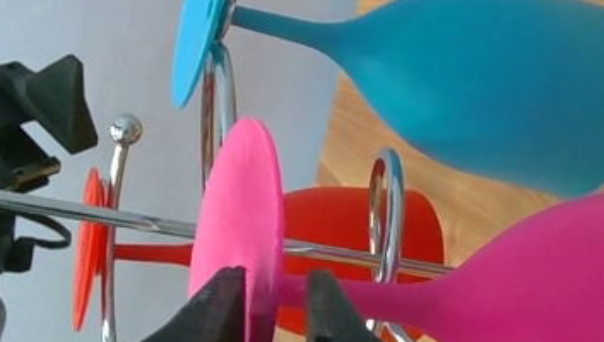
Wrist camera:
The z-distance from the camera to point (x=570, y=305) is 170 millimeters.
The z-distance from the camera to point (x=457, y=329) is 174 millimeters.
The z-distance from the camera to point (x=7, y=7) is 765 millimeters.
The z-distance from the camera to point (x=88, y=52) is 798 millimeters.
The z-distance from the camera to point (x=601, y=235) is 180 millimeters.
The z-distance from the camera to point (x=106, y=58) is 806 millimeters.
